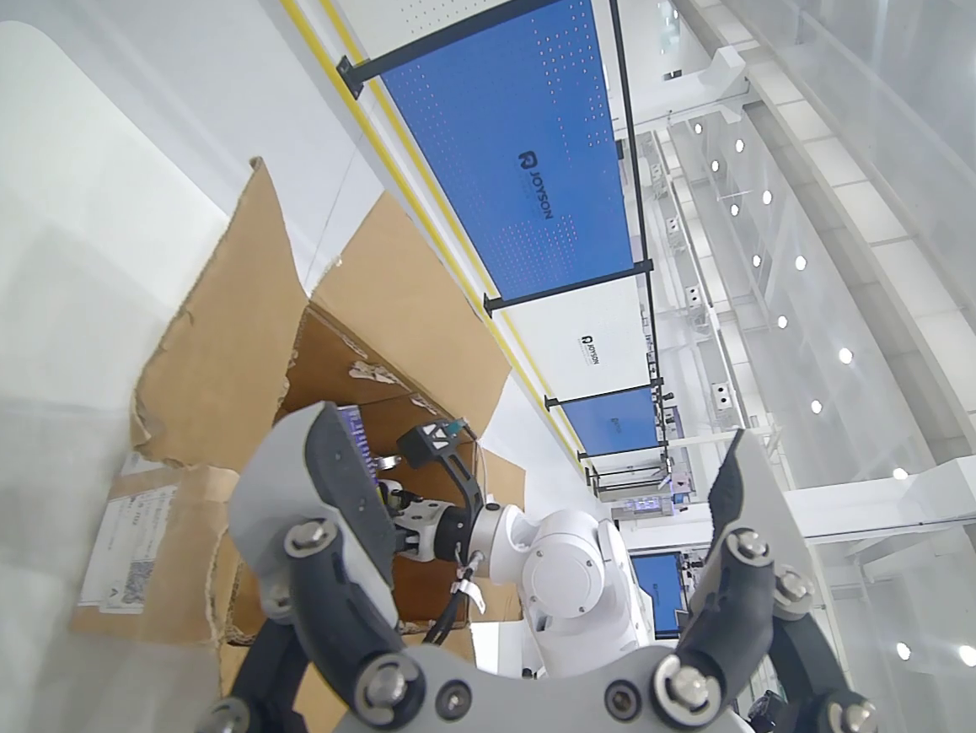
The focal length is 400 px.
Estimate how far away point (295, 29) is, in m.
1.420
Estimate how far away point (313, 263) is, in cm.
135.9
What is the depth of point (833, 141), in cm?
525.6
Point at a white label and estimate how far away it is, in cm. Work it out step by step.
Location: (136, 523)
Edge pixels: (108, 611), (143, 492)
Size in the image = sqrt((143 - 108)**2 + (611 - 492)**2) = 124 px
Real size ~ 7.9 cm
Distance from the camera = focal length * real size / size in the image = 400 * 7.9 / 124 = 25.5 cm
